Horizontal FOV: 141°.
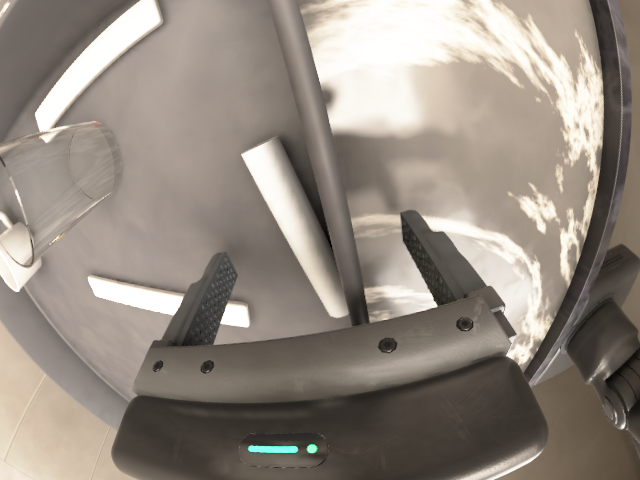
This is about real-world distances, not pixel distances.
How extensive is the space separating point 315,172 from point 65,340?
537 mm

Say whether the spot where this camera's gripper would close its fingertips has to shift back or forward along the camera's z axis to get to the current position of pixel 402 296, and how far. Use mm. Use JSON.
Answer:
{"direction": "forward", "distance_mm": 50}

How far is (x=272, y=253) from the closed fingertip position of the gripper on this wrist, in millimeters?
35

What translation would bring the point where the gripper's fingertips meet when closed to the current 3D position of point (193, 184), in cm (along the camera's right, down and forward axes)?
(-7.6, -3.9, -0.5)

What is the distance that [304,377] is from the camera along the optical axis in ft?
0.184

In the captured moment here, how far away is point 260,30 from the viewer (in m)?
0.104

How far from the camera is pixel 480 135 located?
0.450ft

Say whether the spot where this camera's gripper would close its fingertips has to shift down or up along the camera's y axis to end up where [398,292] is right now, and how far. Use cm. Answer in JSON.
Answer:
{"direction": "down", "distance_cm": 3.9}

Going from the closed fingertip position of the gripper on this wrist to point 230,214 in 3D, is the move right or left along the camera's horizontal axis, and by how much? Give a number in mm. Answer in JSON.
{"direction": "left", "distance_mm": 53}

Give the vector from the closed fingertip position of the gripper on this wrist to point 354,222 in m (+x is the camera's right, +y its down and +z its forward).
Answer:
(0.027, -0.015, 0.017)

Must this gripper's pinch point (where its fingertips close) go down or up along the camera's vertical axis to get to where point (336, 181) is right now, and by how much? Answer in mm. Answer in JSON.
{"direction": "up", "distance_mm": 19}

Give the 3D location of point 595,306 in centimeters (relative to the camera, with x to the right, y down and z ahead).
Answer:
(51.2, 12.3, 27.4)

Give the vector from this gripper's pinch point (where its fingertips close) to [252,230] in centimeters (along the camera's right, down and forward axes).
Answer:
(-4.0, -1.0, 1.1)

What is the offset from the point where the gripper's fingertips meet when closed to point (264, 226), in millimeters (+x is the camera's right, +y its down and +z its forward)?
(-31, -12, 9)

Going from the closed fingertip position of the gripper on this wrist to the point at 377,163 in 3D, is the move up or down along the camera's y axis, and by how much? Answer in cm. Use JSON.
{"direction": "up", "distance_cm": 5.0}

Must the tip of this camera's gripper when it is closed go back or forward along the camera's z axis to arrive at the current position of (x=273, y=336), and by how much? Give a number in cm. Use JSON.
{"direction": "forward", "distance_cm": 6.5}

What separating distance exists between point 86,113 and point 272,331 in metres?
0.235

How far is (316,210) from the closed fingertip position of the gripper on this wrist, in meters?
0.022

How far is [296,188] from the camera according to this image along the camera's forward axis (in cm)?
13.3

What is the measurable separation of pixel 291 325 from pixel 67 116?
0.846 ft
